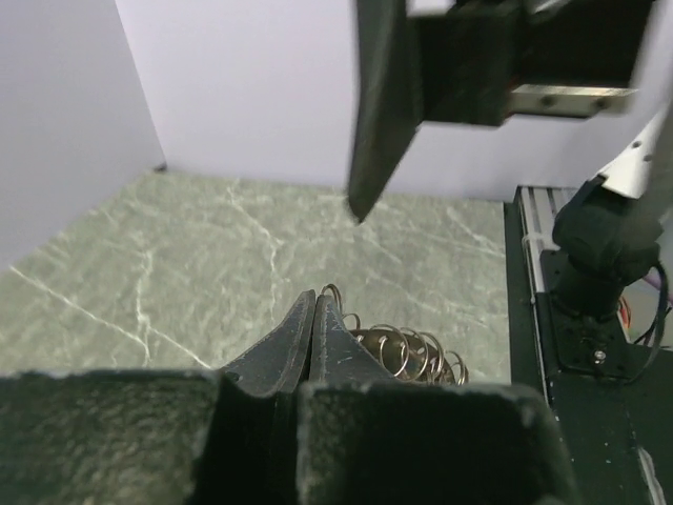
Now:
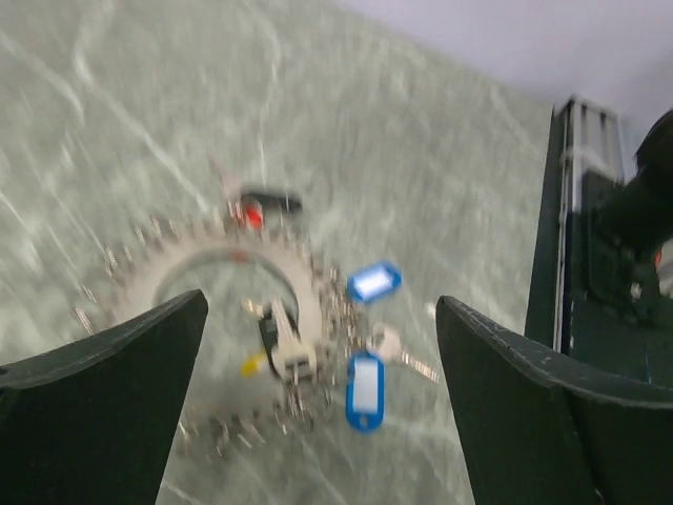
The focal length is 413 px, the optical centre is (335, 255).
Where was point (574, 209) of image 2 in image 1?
[538, 290]
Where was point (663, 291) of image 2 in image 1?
[630, 342]
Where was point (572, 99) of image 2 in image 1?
[519, 184]
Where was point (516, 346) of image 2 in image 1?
on the gripper
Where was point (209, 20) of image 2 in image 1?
[218, 238]
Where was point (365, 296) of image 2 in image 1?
hidden
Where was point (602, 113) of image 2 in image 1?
[547, 187]
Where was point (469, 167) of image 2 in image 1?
[440, 286]
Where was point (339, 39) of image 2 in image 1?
[315, 213]
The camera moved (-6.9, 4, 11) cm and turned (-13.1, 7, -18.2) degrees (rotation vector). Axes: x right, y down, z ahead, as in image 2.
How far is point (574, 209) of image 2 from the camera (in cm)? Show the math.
Same point in image 1: (538, 290)
Lens distortion: small
Corrected for the turn = (538, 290) rotated by (13.1, -7, 18.2) degrees = (473, 248)
Shift in x = 473 - 574 = -101 px
Pixels from centre = 473 - 335 = 138 px
Depth = (focal length * move right - pixels from centre * move ahead) / shift = (413 * (-6.9) - 138 * 11) / (-101) = (-2849.7 - 1518) / (-101) = -4367.7 / (-101) = 43.2 cm
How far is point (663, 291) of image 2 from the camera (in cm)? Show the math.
Same point in image 1: (630, 342)
Lens distortion: small
Corrected for the turn = (630, 342) rotated by (13.1, -7, 18.2) degrees = (528, 315)
Shift in x = 528 - 663 = -135 px
Pixels from centre = 528 - 335 = 193 px
Depth = (focal length * move right - pixels from centre * move ahead) / shift = (413 * (-6.9) - 193 * 11) / (-135) = (-2849.7 - 2123) / (-135) = -4972.7 / (-135) = 36.8 cm
